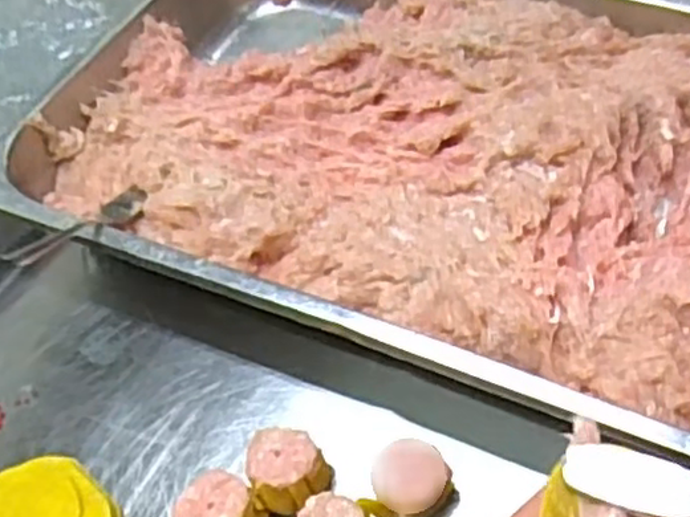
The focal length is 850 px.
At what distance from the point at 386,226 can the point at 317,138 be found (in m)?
0.113

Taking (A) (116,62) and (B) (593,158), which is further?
(A) (116,62)

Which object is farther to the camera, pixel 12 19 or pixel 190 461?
pixel 12 19

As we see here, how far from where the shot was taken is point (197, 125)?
591 millimetres

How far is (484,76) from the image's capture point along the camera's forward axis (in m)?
0.573

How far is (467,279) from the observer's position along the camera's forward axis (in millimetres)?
467

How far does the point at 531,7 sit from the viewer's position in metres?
0.594

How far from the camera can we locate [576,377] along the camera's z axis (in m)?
0.425

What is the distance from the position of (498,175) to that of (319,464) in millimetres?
208

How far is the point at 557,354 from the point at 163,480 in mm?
228

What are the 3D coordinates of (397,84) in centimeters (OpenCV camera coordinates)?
(3.9, -12.5, 61.1)

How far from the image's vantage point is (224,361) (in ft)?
1.743

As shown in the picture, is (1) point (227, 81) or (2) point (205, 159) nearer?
(2) point (205, 159)

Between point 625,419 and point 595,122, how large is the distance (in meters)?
0.214

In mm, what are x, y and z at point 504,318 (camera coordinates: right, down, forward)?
(86, 32, 444)

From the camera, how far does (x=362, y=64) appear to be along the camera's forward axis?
0.613 m

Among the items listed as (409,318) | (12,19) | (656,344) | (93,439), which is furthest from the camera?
(12,19)

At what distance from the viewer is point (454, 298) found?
1.512ft

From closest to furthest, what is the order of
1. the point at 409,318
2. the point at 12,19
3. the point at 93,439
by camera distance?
the point at 409,318
the point at 93,439
the point at 12,19

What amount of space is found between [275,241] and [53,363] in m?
0.155

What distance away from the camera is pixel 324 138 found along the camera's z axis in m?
0.593

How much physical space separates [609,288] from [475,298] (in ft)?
0.244

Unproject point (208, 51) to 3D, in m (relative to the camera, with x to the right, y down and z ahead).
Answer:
(-0.103, -0.164, 0.698)
